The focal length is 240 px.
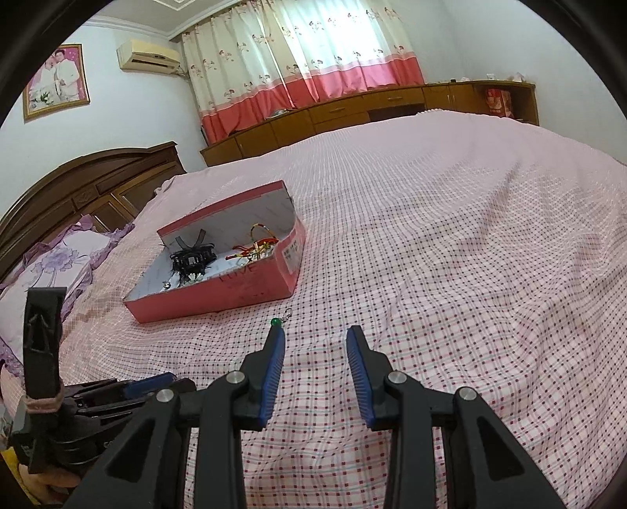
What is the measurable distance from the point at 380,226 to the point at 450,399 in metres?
0.228

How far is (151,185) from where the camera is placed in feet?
3.951

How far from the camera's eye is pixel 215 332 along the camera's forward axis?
232mm

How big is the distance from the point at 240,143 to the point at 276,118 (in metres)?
0.428

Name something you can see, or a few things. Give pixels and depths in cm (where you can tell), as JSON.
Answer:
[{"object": "red box", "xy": [220, 290], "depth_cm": 23.5}, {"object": "green pendant", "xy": [275, 322]}]

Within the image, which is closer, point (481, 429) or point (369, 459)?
point (481, 429)

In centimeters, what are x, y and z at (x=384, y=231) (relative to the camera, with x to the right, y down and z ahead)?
(7.7, -4.7, 26.2)

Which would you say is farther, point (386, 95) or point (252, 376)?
point (386, 95)

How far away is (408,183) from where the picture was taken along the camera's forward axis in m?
0.344

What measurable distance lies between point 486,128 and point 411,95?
1566 mm

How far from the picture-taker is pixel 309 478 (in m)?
0.089

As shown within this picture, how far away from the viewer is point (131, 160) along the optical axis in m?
1.096

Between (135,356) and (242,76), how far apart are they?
2.648 m

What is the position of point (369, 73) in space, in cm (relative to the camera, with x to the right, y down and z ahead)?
(53.7, -200.3, 176.7)

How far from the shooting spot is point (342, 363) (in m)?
0.155

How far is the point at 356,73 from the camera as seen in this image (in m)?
1.775

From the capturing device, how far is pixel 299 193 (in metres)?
0.464

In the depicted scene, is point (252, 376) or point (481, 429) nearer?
point (481, 429)
